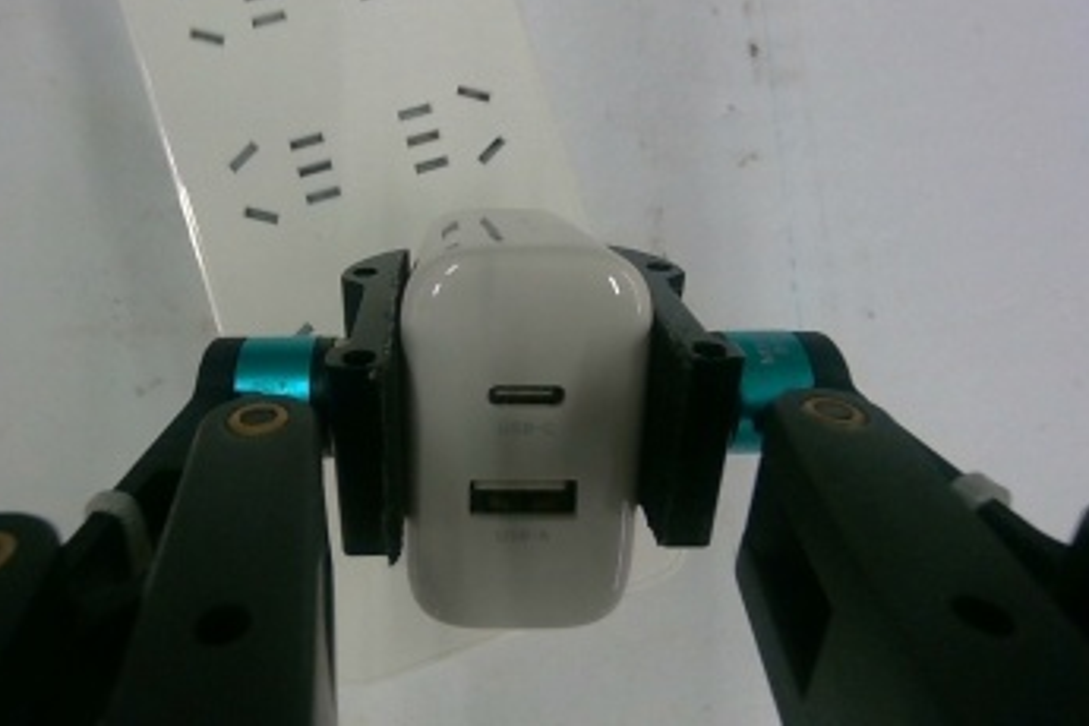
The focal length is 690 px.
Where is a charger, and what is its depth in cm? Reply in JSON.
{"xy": [528, 304], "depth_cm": 8.7}
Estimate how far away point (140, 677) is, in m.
0.045
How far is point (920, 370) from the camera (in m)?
0.195
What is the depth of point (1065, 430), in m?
0.198
